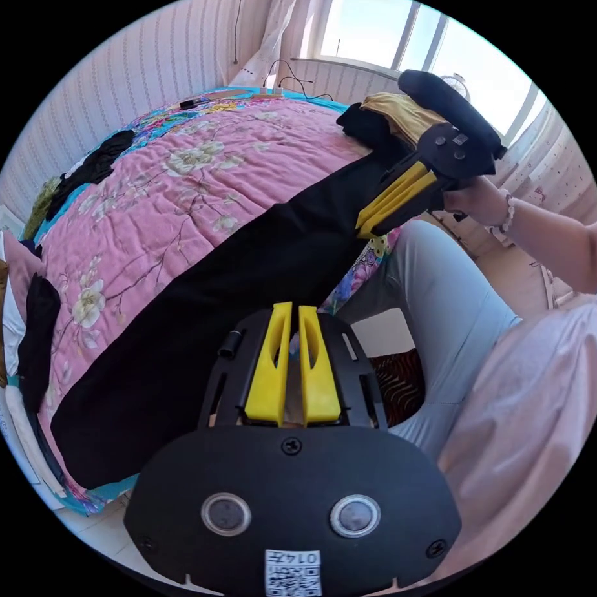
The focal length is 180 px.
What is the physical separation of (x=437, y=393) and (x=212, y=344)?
1.103 feet

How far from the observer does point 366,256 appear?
1.207ft

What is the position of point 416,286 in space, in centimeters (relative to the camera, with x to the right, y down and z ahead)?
(24.2, -2.6, 33.0)

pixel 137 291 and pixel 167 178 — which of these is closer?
pixel 137 291

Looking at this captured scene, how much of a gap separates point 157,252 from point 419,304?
1.612ft

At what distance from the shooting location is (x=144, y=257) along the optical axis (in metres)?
0.243

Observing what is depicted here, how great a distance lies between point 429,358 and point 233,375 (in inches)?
13.06

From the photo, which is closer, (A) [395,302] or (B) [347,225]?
(B) [347,225]

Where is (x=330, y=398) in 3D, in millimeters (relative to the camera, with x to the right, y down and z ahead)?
(13, 40, 65)

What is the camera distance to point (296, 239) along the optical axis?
286mm

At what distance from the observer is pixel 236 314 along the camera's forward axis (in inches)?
9.12

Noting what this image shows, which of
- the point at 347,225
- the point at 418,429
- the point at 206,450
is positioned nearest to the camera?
the point at 206,450

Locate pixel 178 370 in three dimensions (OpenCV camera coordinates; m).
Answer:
(-0.152, 0.089, 0.189)

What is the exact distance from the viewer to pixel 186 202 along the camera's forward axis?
0.301 m

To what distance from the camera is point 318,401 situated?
6.4 cm

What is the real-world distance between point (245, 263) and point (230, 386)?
0.212m

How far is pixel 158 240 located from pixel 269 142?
1.336ft

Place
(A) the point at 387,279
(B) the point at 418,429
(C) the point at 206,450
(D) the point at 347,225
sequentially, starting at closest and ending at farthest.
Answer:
(C) the point at 206,450 → (B) the point at 418,429 → (D) the point at 347,225 → (A) the point at 387,279

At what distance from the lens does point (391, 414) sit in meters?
0.281

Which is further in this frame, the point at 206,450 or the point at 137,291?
the point at 137,291

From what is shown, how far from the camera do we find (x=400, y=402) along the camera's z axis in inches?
11.16

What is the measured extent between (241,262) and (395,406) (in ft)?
1.223

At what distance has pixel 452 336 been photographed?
0.764ft
